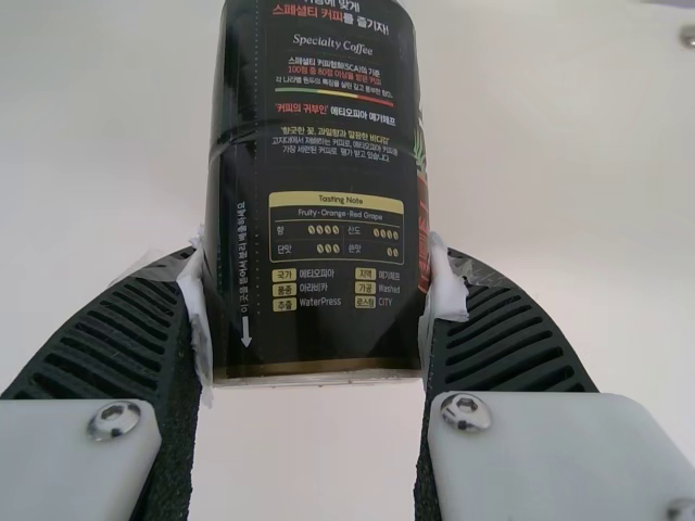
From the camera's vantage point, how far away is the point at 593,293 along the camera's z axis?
22.2 centimetres

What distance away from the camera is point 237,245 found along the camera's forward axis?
0.10 m

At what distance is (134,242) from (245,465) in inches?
5.22

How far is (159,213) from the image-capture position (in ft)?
0.77

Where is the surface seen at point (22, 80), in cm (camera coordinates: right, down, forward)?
(-19.3, -10.6, 24.9)

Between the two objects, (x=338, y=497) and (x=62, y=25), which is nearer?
(x=338, y=497)

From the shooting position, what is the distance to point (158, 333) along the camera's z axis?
0.09 metres

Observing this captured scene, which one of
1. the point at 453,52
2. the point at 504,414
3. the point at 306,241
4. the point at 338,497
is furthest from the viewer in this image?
the point at 453,52

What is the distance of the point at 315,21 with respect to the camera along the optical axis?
102 mm

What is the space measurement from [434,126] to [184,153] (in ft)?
0.47

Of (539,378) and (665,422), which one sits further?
(665,422)

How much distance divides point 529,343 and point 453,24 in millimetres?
225

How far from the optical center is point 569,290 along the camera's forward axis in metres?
0.22

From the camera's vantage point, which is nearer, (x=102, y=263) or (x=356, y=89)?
(x=356, y=89)

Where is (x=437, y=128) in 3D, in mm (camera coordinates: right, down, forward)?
(49, -73, 237)

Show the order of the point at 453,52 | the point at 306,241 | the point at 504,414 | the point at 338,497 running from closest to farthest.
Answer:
the point at 504,414 → the point at 306,241 → the point at 338,497 → the point at 453,52

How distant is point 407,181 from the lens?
104 mm

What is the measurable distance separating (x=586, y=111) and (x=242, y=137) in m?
0.22

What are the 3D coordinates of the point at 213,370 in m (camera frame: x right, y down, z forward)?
(-0.031, 0.025, 0.097)

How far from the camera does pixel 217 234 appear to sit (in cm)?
10.0

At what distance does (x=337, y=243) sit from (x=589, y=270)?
0.18 metres

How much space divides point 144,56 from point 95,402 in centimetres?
24.7

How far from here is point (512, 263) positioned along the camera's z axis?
0.739 ft
